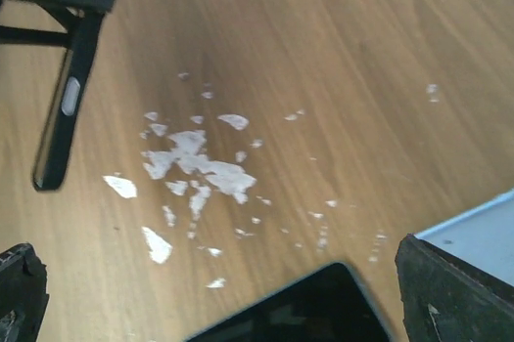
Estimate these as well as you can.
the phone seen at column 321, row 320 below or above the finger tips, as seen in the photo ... below
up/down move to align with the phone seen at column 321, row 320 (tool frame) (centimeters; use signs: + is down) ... +17.2
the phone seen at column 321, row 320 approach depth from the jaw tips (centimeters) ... 11.5
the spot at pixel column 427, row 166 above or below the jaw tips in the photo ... above
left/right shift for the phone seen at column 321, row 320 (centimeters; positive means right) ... +7.3
